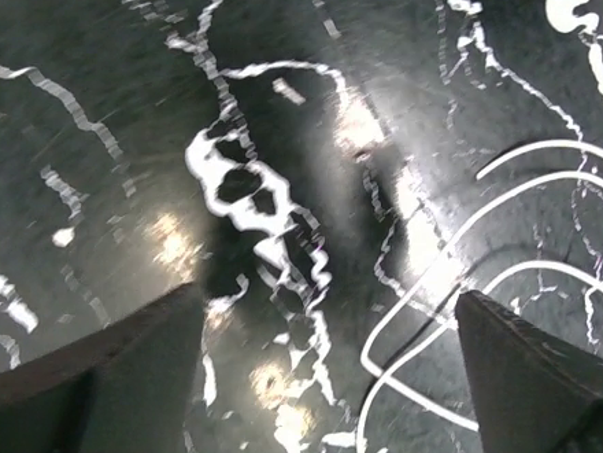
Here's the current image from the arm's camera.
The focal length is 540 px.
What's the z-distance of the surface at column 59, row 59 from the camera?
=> 176 millimeters
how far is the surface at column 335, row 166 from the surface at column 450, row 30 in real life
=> 59 millimeters
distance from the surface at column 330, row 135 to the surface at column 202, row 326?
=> 76 millimeters
